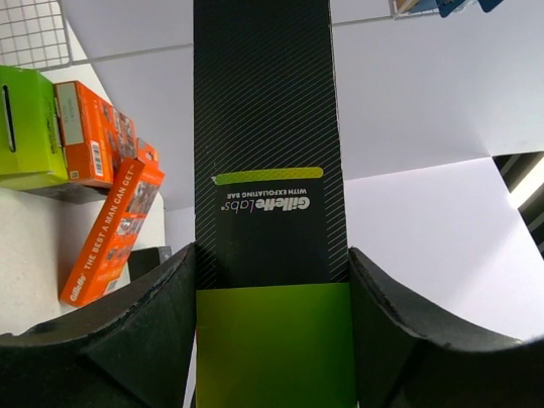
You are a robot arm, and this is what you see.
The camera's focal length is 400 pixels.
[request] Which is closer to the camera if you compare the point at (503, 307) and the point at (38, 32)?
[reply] The point at (38, 32).
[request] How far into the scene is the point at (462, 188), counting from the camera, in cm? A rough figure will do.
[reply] 106 cm.
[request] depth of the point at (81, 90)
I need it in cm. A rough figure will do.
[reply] 39 cm.
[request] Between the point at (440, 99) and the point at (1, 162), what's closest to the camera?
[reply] The point at (1, 162).
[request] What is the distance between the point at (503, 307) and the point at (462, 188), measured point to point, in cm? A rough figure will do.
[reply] 33 cm.
